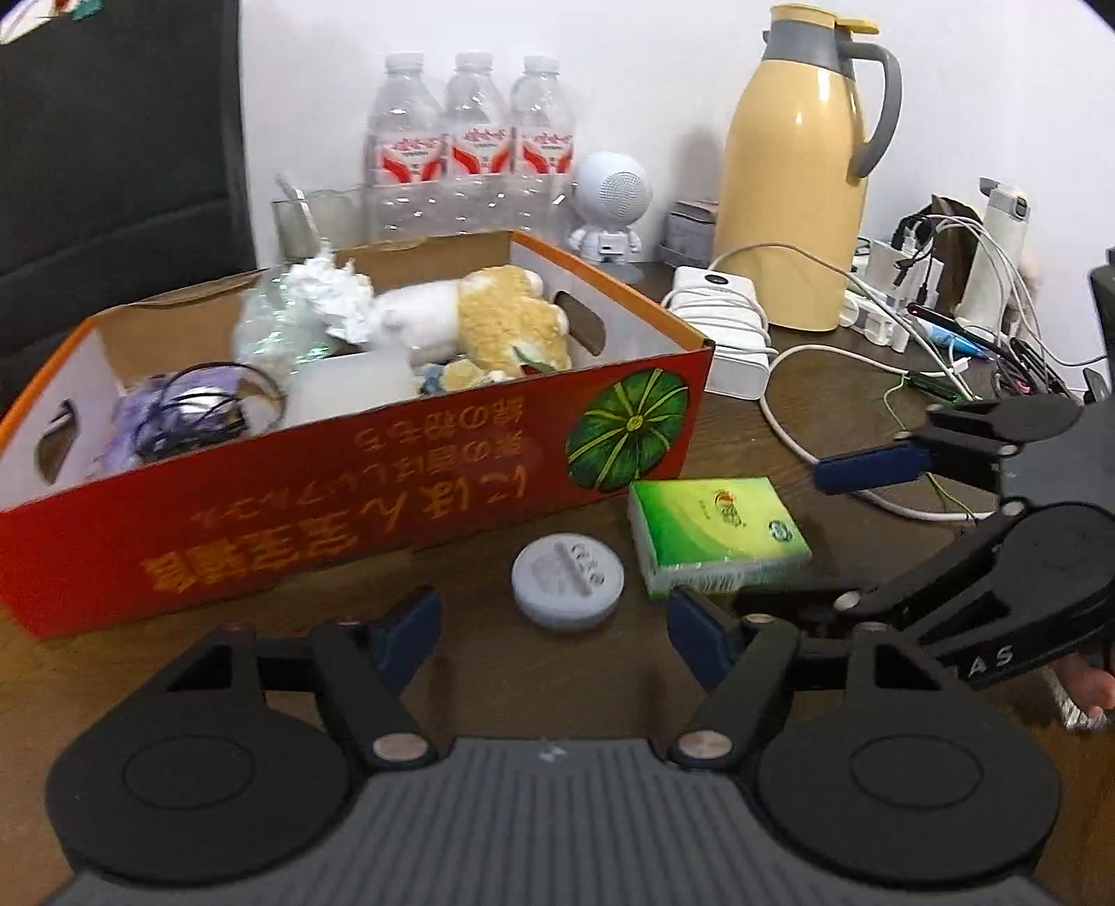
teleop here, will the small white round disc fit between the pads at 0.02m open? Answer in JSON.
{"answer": false}
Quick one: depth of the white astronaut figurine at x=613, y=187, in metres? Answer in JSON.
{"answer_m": 0.440}
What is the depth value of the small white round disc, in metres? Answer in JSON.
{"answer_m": 0.184}
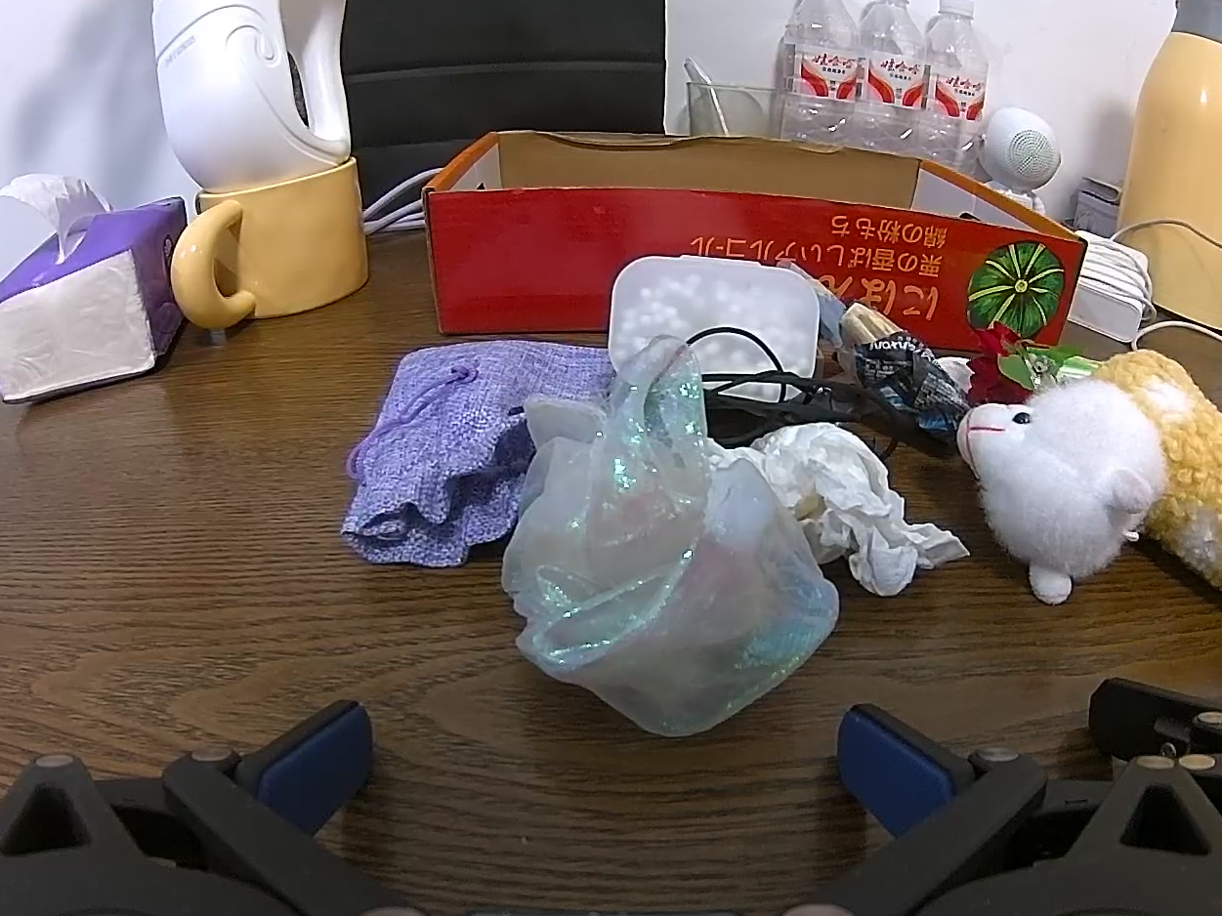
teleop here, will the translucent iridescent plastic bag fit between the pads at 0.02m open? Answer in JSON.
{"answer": false}
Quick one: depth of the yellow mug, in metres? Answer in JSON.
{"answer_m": 0.344}
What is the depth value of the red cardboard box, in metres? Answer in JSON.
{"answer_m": 0.303}
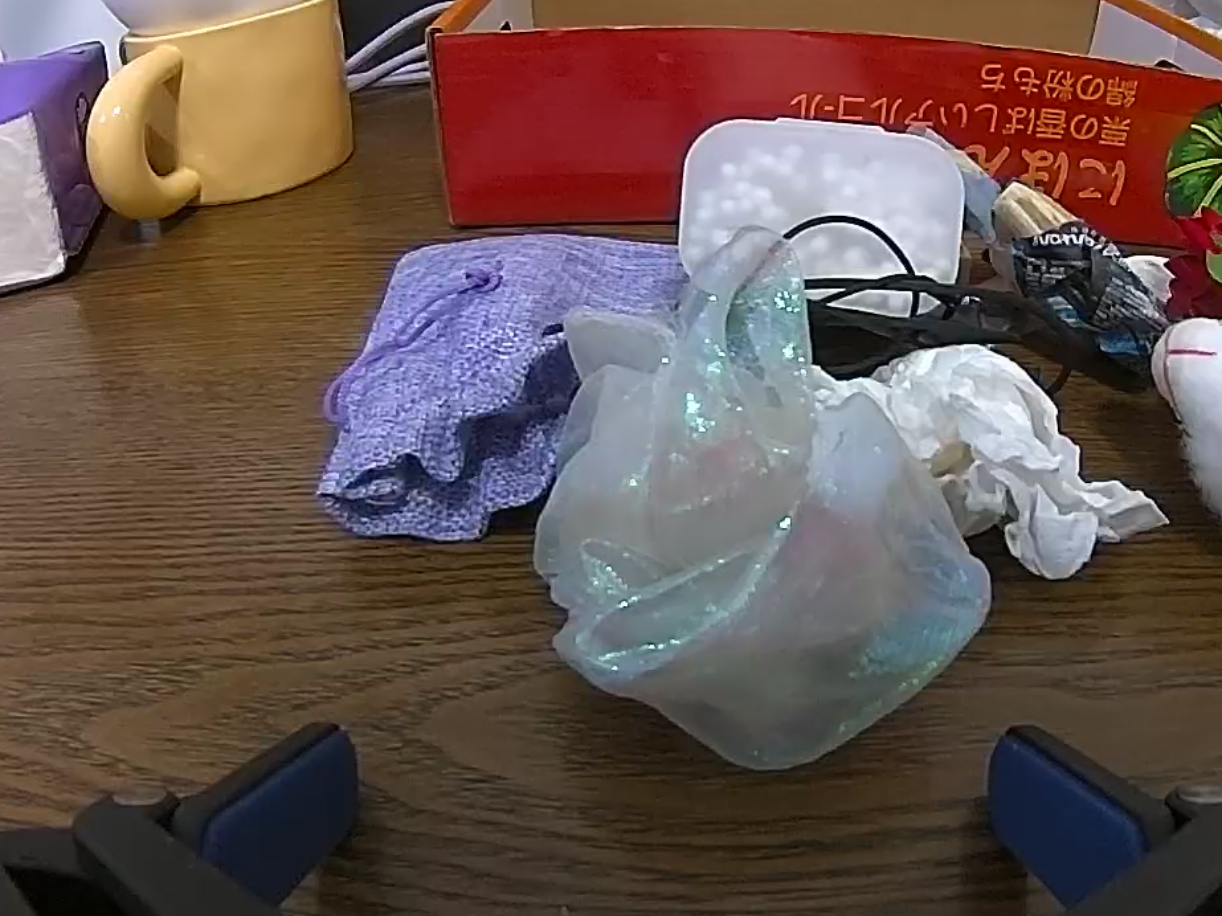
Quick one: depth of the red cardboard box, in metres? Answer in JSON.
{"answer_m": 0.303}
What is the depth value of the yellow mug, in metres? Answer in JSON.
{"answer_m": 0.344}
